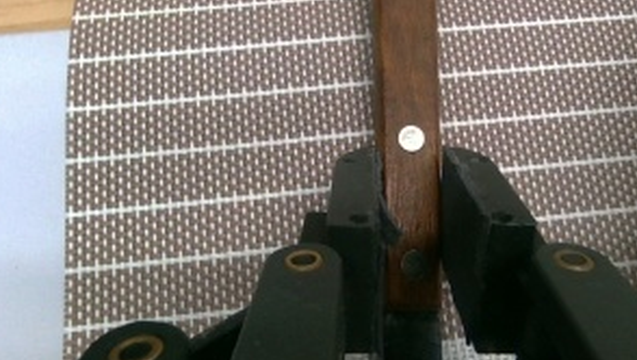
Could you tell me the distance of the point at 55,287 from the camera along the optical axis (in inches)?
4.49

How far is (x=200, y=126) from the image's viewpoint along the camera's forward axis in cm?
12.0

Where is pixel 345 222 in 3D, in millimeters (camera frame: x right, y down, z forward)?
(4, 7, 74)

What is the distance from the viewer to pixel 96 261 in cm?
11.4

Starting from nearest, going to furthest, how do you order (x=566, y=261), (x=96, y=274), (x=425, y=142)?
(x=566, y=261) → (x=425, y=142) → (x=96, y=274)

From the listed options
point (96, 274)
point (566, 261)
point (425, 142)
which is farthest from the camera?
point (96, 274)

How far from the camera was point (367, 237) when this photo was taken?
0.074 metres

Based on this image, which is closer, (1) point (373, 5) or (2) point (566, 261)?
(2) point (566, 261)

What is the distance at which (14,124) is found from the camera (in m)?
0.124

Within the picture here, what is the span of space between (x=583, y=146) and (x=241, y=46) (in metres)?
0.091

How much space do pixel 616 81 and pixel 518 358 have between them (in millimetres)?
83

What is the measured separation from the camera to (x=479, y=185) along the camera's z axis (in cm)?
8.1

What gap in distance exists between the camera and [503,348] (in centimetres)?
7.7

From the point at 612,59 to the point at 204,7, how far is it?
10.9 centimetres

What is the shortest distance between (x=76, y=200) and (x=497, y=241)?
0.097 meters

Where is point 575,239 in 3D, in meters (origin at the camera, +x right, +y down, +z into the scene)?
(0.062, 0.015, 0.109)

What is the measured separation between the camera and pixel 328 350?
5.3cm

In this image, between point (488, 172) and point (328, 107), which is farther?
point (328, 107)

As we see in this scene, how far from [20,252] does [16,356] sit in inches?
0.92

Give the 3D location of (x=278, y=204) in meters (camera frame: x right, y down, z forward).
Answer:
(-0.009, 0.006, 0.114)

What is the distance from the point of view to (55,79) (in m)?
0.126

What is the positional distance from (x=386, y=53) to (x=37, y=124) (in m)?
0.089
